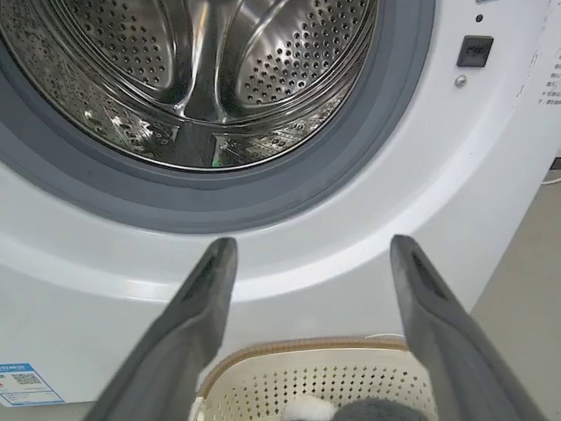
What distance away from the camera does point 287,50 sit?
0.653 meters

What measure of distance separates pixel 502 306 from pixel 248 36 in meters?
0.650

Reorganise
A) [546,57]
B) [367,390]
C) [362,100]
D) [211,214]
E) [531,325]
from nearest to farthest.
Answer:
[546,57], [362,100], [211,214], [367,390], [531,325]

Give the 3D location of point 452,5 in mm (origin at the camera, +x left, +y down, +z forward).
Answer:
(-115, -138, 250)

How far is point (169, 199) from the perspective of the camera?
0.368 metres

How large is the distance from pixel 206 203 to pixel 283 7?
0.405m

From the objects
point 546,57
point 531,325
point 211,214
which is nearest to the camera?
point 546,57

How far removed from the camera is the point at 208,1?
60.1 centimetres

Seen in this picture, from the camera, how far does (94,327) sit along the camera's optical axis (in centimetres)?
41.9

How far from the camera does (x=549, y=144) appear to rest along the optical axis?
0.298 meters

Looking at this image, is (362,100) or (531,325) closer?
(362,100)

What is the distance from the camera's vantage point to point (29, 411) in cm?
54.7

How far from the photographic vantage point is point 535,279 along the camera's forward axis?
0.708 meters

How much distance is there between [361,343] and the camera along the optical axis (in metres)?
0.449

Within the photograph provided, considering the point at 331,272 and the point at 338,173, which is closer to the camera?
the point at 338,173

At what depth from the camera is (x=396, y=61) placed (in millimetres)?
271

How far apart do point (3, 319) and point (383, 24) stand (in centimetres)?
44.5

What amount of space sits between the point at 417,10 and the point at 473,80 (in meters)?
0.074

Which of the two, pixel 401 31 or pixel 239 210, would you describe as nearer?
pixel 401 31

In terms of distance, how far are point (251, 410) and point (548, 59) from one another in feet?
1.626

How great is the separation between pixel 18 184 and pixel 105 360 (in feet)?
0.785

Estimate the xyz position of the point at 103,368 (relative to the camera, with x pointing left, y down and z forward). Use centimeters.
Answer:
(21.1, 18.9, 47.1)

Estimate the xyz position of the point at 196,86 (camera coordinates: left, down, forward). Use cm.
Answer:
(13.7, -20.1, 64.9)
